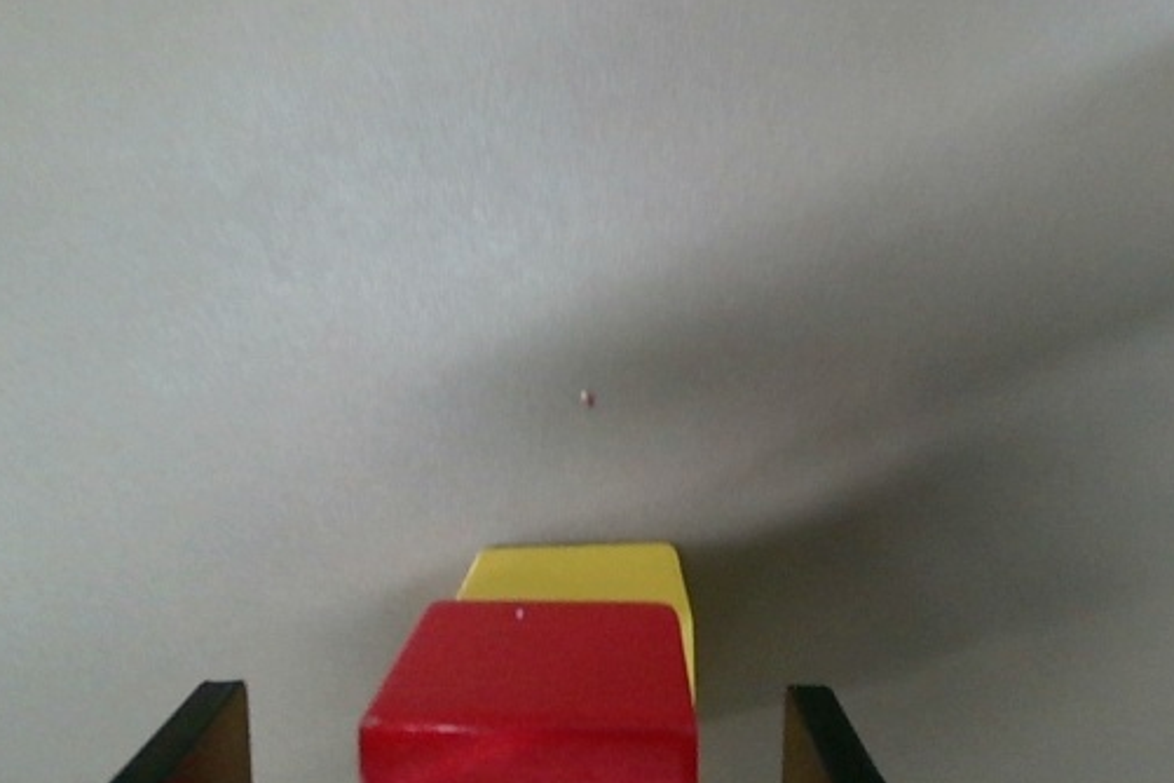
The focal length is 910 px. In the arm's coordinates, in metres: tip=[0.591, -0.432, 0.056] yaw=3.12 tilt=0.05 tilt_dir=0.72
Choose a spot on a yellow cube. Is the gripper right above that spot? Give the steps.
Yellow cube: pixel (594, 570)
Going straight down, the gripper lands at: (519, 705)
Offset right in the image ≈ 0.013 m
Offset up in the image ≈ 0.005 m
Image right, in the arm's axes = (cos(yaw), sin(yaw)) = (cos(3.12), sin(3.12)) = (-1.000, 0.022)
Image up, in the arm's axes = (-sin(yaw), cos(yaw)) = (-0.022, -1.000)
Move = offset right · image right + offset up · image up = 0.013 · (-1.000, 0.022) + 0.005 · (-0.022, -1.000) = (-0.013, -0.005) m
Goal = tip + move = (0.591, -0.432) + (-0.013, -0.005) = (0.578, -0.437) m
Distance to move = √((-0.013)² + (-0.005)²) = 0.014 m
Lined up (within 0.02 m)? 0.014 < 0.02, so yes
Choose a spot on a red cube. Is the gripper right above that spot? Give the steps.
Red cube: pixel (526, 751)
Going straight down, the gripper lands at: (519, 705)
Offset right in the image ≈ 0.005 m
Offset up in the image ≈ 0.010 m (measured parallel to the ground, though from here the point appears below the landing spot)
Image right, in the arm's axes = (cos(yaw), sin(yaw)) = (cos(3.12), sin(3.12)) = (-1.000, 0.022)
Image up, in the arm's axes = (-sin(yaw), cos(yaw)) = (-0.022, -1.000)
Move = offset right · image right + offset up · image up = 0.005 · (-1.000, 0.022) + 0.010 · (-0.022, -1.000) = (-0.005, -0.010) m
Goal = tip + move = (0.591, -0.432) + (-0.005, -0.010) = (0.586, -0.442) m
Distance to move = √((-0.005)² + (-0.010)²) = 0.011 m
Lined up (within 0.02 m)? 0.011 < 0.02, so yes
